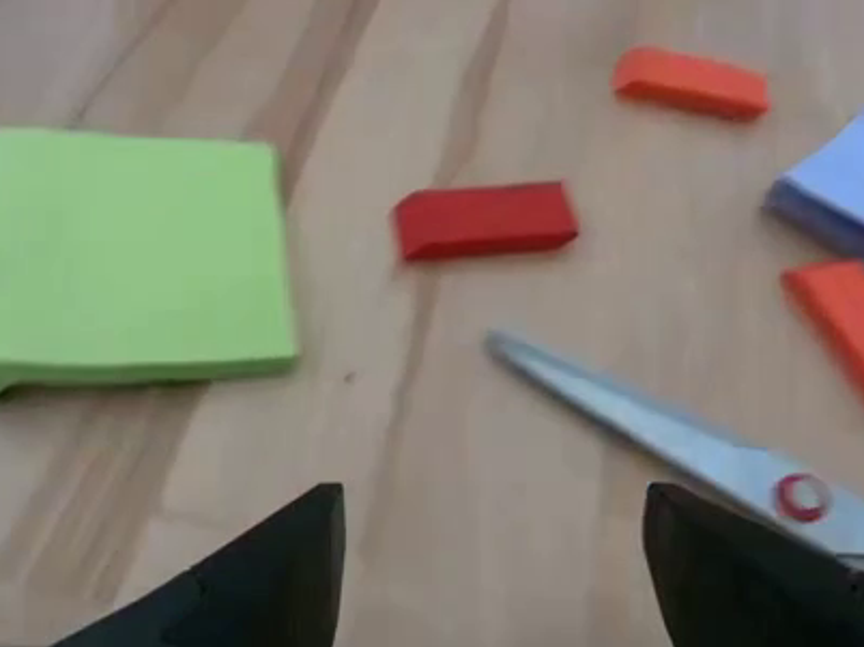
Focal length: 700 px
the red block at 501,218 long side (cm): 4.9
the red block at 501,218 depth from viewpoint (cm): 19.0
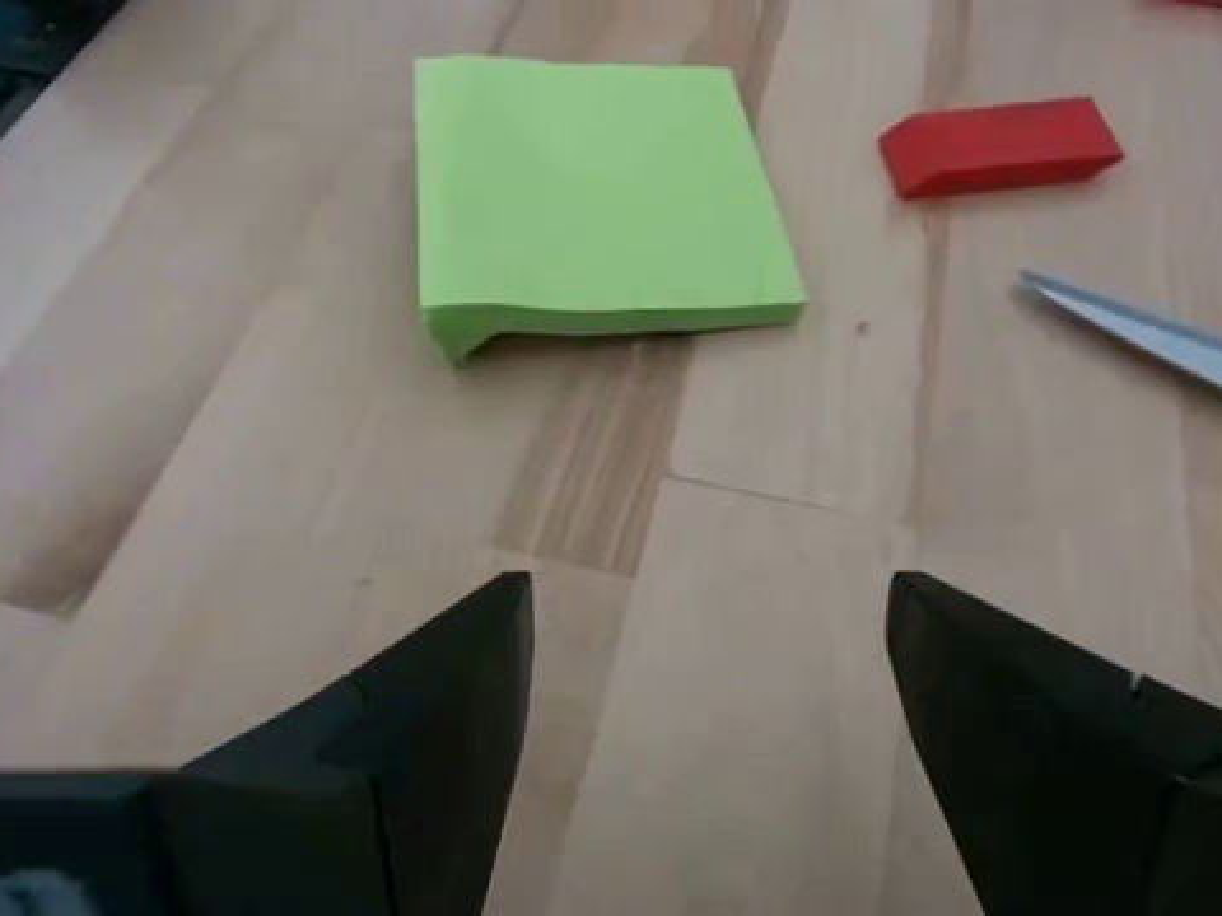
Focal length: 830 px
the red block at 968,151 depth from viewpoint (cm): 18.3
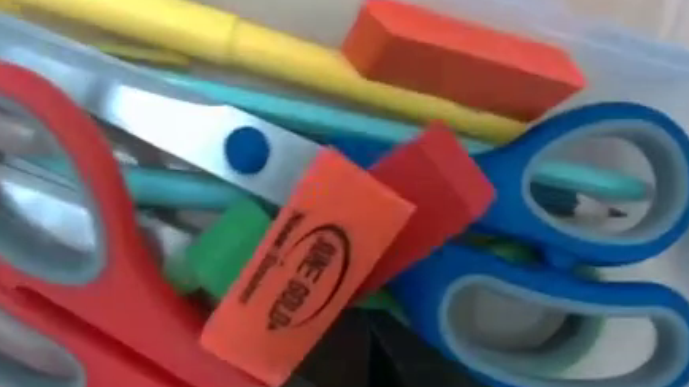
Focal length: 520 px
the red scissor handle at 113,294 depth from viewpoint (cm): 10.7
